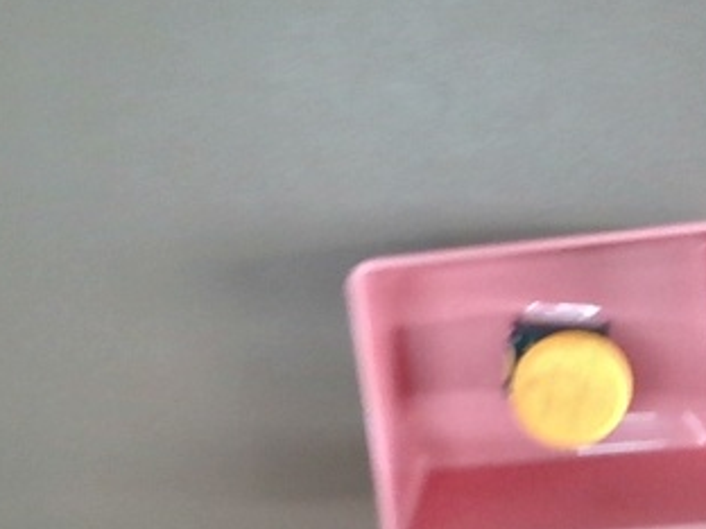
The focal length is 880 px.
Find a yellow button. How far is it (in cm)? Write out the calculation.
Position in the image: (571, 385)
Opposite edges: (510, 389), (632, 389)
Apparent size = 632 - 510 = 122 px
True size ~ 4.0 cm
Depth = focal length * true size / apparent size = 880 * 4.0 / 122 = 28.9 cm
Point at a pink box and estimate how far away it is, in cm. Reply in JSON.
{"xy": [693, 464], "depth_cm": 36.2}
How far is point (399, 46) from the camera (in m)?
0.350
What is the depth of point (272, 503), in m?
0.403
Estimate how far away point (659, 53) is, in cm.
33.9
